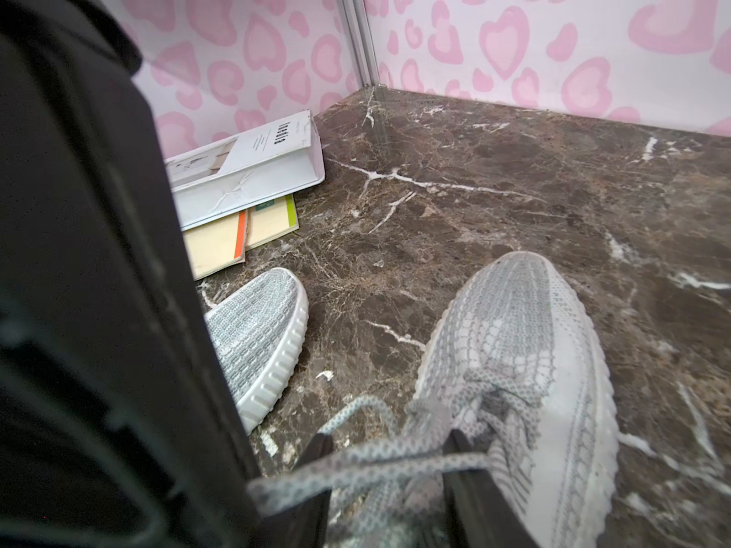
Given the point at <629, 282> and the point at <477, 255>, return the one closer to the camera.

The point at <629, 282> is nearer.

i need the depth for the point at <292, 47>

The point at <292, 47> sits about 54 centimeters away.

what is distance of the point at <617, 64> to the camera

The point at <617, 64> sits about 32 centimeters away.

